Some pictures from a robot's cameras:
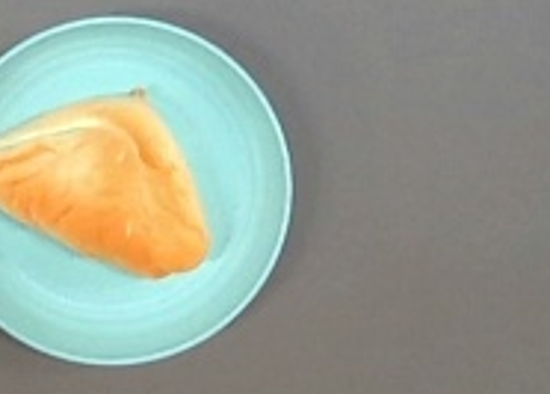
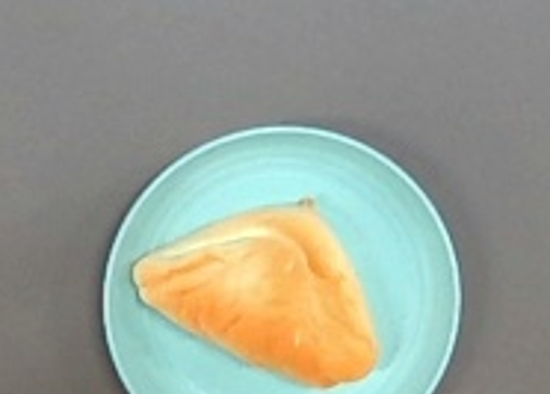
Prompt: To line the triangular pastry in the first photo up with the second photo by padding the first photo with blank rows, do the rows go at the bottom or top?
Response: top

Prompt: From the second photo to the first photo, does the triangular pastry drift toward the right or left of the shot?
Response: left

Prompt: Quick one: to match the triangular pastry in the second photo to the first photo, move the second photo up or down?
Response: up

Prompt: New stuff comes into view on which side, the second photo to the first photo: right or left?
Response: right

